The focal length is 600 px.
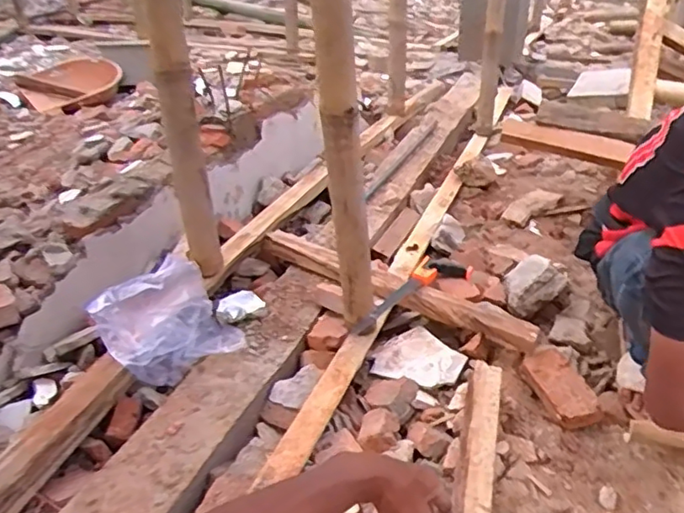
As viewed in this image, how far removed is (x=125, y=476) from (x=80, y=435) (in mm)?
138

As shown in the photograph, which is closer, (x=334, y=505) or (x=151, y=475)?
(x=334, y=505)

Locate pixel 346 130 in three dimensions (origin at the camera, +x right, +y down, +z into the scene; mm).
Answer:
(8, -215, 1020)

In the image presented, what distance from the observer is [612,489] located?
0.98 meters

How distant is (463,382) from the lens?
1.20 metres

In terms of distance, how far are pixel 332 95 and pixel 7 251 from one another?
97.4 centimetres

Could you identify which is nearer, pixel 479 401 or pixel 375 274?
pixel 479 401

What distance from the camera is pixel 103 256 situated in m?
1.42

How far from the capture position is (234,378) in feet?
4.00

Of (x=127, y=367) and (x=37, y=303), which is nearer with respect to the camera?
(x=127, y=367)

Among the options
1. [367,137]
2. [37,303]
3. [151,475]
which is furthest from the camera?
[367,137]

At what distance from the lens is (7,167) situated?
2.24m

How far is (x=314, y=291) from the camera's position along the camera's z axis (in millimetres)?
1420

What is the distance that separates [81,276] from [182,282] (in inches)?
9.37

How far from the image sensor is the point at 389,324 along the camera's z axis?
4.618 ft

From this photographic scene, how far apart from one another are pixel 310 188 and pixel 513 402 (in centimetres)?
91.0

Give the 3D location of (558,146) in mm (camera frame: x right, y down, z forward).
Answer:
(614, -312, 1676)

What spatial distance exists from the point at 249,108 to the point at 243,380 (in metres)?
0.90

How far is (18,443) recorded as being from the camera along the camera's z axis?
1.06 metres

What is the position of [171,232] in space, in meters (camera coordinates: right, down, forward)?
(-0.428, -0.060, 1.513)

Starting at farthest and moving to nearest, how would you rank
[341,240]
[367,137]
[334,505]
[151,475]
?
[367,137] > [341,240] > [151,475] > [334,505]

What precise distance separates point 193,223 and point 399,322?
1.730 ft

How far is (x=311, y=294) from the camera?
141.7 cm
